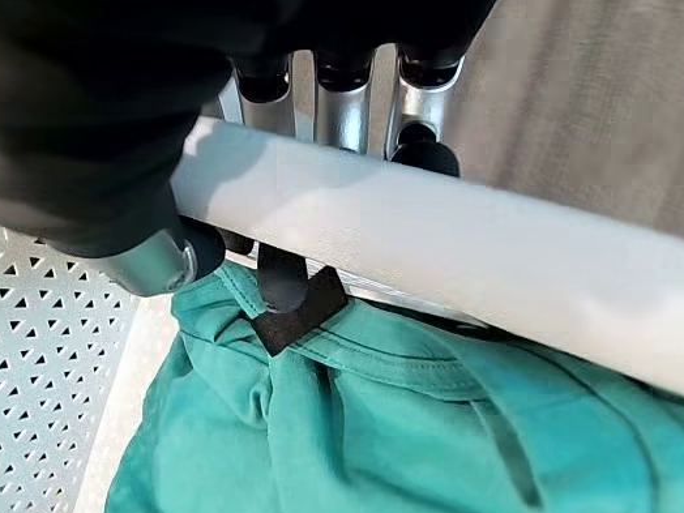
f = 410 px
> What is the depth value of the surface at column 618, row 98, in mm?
661 mm.
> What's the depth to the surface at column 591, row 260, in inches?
3.6 in.
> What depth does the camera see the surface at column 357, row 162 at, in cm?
9.8 cm.
